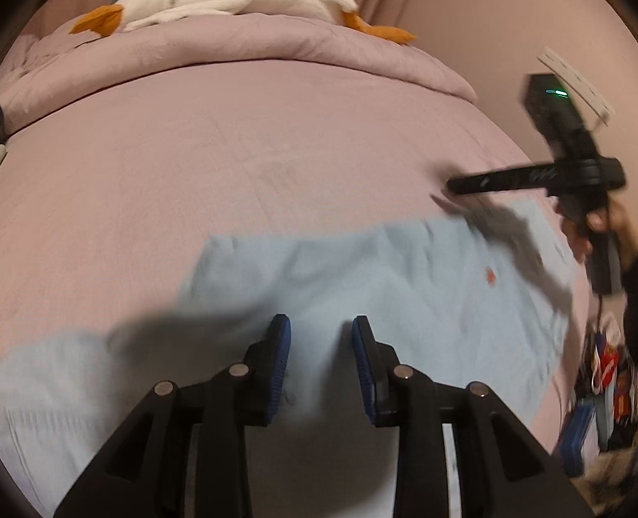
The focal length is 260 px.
Distance from camera: which is greater, pixel (533, 207) or pixel (214, 354)?
Answer:
pixel (533, 207)
What's the camera depth reading for the folded pink duvet seen at (282, 43) in m? Digits only.
Answer:
0.291
Quick one: depth of the pale blue pants seen at (365, 287) in m? Digits only.
Answer:
0.138
How far are pixel (197, 374) and pixel (364, 466) from each other in m? Digits only.
Answer:
0.087
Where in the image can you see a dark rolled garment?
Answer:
Not found
Check whether the camera can see a pink bed sheet.
Answer:
Yes
